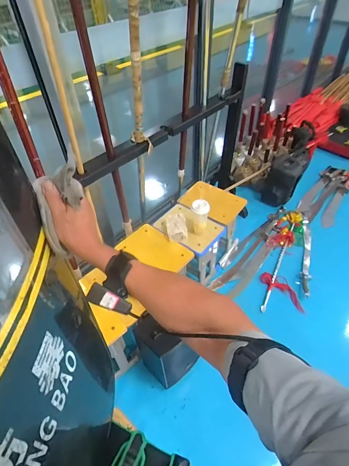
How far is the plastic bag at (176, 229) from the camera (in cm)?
143.6
